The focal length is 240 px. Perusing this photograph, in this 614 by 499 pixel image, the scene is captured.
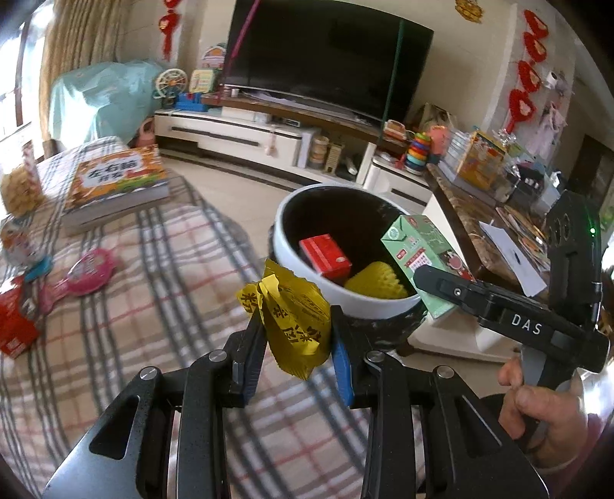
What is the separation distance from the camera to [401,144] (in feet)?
3.600

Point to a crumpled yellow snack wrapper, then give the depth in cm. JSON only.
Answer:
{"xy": [296, 319], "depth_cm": 9.6}

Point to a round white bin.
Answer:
(307, 274)

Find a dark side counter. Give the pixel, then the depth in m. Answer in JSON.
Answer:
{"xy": [477, 232], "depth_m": 0.488}

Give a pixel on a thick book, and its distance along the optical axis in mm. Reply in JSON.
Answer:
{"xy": [115, 184], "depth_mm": 245}

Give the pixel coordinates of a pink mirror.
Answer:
(90,271)

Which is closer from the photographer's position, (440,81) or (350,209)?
(350,209)

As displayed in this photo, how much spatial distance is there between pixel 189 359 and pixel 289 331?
0.345ft

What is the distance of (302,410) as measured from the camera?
0.138 meters

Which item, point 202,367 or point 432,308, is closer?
point 202,367

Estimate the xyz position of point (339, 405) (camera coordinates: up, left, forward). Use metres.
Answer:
(-0.109, -0.032, 0.142)

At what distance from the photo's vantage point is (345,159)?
4.641 feet

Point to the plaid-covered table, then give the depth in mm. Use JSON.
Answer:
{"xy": [161, 292], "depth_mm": 176}

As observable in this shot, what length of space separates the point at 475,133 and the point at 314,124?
84.2 cm

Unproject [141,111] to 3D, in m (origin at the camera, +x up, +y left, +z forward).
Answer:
(1.018, 1.115, 1.214)

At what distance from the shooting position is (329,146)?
1.265 meters

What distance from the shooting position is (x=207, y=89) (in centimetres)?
127.0

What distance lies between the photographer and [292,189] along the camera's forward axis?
4.444 ft

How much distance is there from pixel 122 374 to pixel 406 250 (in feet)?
0.795

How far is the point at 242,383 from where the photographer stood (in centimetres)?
6.7

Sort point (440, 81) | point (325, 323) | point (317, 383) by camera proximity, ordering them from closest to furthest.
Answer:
point (325, 323) < point (317, 383) < point (440, 81)

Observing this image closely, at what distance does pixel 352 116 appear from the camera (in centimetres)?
121.6

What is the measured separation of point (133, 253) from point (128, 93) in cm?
176.2
